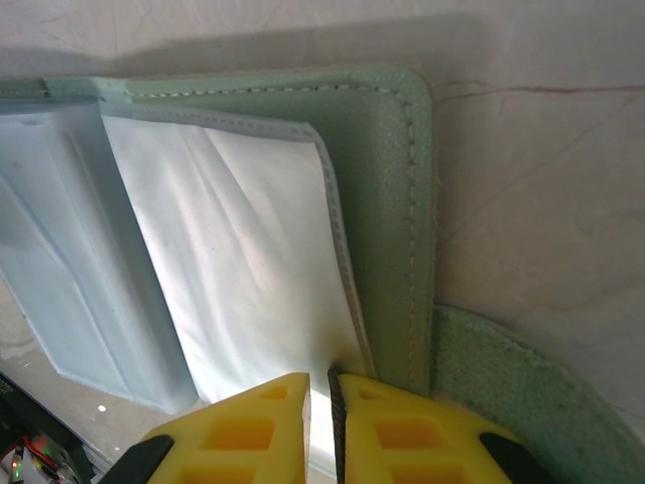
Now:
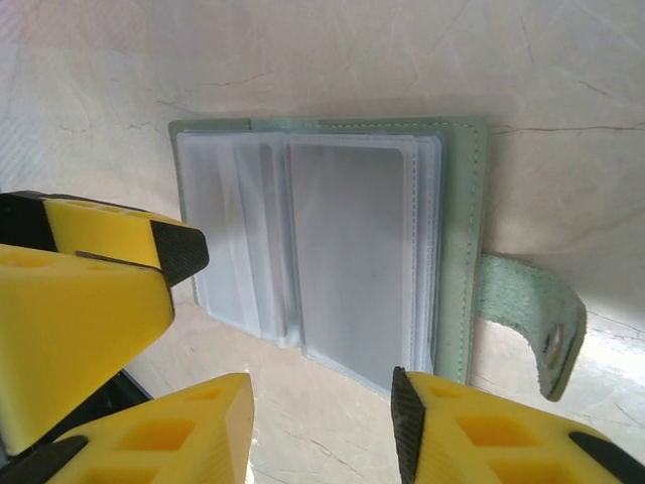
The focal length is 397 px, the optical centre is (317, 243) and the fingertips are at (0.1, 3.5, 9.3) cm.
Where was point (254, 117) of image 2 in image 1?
[49, 75]
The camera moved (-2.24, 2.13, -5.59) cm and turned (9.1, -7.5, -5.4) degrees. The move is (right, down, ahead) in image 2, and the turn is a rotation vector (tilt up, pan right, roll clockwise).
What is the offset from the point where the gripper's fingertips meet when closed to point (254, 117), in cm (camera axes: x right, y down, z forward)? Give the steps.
Match in image 1: (49, 75)
Lens distortion: small
With the camera's turn undone = (49, 75) rotated by (-9.1, 7.5, 5.4) degrees = (142, 135)
Disparity in x = 142 - 254 = -112 px
Pixels from centre = 142 - 317 = -175 px
Depth = (focal length * move right - pixels from centre * move ahead) / disparity = (397 * (-2.24) - (-175) * (-5.59)) / (-112) = (-889.28 - 978.25) / (-112) = -1867.53 / (-112) = 16.7 cm
Right of the camera = (x - centre x) * depth / focal length = (254 - 317) * 16.7 / 397 = -2.7 cm
Down from the camera = (y - centre y) * depth / focal length = (117 - 243) * 16.7 / 397 = -5.3 cm
From the fingertips = (right, down, depth) - fingertips = (-2.7, -5.3, 16.7) - (0.1, 3.5, 9.3) = (-2.8, -8.8, 7.4) cm
Would the fingertips close on that exact spot? no
